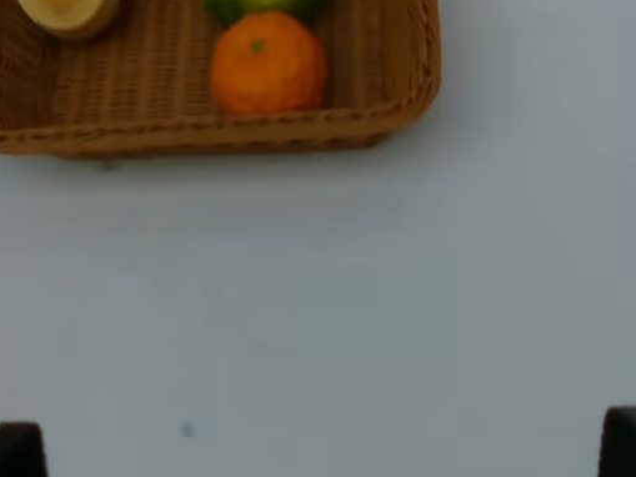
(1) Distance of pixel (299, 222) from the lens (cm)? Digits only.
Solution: 47.4
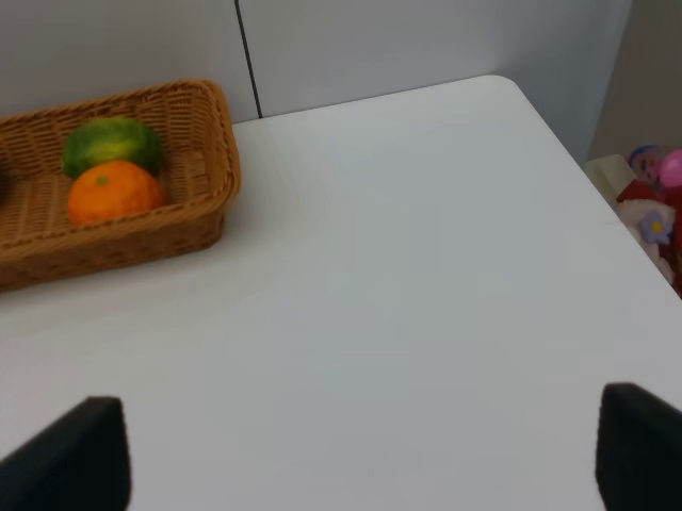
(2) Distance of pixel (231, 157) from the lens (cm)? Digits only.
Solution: 52.3
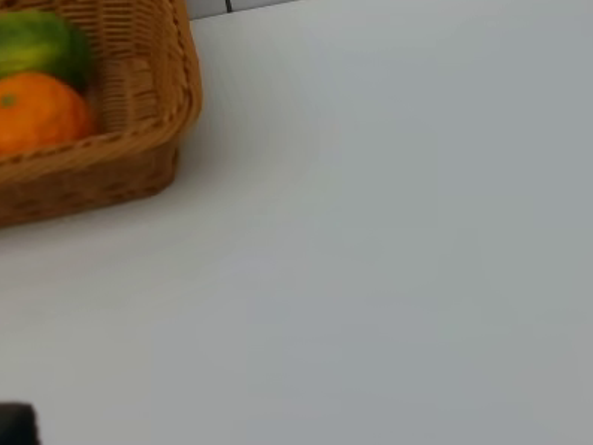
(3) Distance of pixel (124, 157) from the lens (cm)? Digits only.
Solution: 48.5
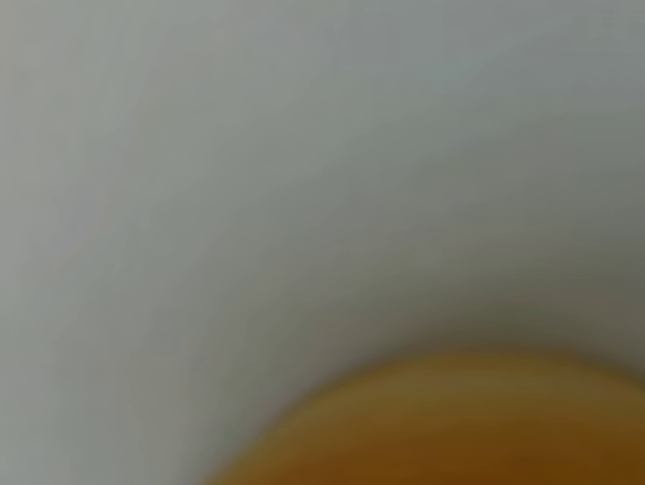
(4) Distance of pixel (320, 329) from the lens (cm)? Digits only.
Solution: 13.0
